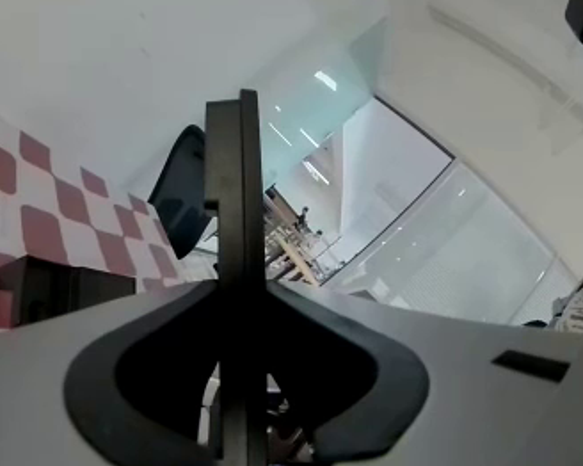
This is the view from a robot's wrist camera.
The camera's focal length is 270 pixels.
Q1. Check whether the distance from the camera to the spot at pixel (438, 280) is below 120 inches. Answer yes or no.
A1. Yes

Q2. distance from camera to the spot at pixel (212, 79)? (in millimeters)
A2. The depth is 1057 millimeters.

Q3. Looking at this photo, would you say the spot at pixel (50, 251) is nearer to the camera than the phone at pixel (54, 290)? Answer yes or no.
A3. No

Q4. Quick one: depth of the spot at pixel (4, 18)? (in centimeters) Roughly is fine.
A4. Roughly 33 centimeters.

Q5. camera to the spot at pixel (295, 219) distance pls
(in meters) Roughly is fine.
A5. Maybe 4.13 meters.

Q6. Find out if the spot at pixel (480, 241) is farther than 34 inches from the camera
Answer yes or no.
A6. Yes

